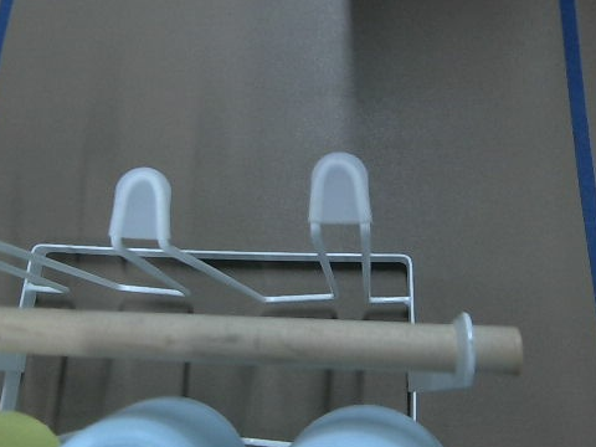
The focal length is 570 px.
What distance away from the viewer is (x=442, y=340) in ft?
0.509

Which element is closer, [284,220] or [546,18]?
[284,220]

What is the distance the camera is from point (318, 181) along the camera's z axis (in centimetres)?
19.1

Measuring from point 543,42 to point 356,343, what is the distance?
306mm

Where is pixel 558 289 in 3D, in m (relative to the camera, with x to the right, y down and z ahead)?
(0.150, 0.038, 0.330)

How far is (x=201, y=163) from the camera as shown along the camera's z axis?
372 millimetres

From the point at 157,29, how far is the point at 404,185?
0.207 m

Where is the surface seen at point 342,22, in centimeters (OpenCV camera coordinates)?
(3.1, -13.9, 39.5)

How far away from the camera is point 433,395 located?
31.8 centimetres

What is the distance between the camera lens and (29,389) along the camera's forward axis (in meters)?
0.335

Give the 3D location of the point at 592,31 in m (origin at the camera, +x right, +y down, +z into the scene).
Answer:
(0.197, -0.128, 0.378)

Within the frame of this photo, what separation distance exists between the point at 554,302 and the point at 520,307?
19 millimetres

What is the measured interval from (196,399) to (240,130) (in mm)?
169

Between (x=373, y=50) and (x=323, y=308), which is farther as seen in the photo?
(x=373, y=50)

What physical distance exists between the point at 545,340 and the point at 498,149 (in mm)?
119

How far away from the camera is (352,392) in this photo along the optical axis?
0.321 m

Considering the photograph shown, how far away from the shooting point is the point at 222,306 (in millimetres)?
341

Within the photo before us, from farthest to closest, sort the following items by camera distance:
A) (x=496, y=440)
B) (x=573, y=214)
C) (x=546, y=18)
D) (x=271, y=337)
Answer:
1. (x=546, y=18)
2. (x=573, y=214)
3. (x=496, y=440)
4. (x=271, y=337)

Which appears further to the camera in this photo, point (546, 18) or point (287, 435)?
point (546, 18)

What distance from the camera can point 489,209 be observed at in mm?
348

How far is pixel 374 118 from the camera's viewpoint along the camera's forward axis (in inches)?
14.64

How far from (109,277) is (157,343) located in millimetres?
202

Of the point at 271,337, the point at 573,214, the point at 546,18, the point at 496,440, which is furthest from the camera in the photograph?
the point at 546,18
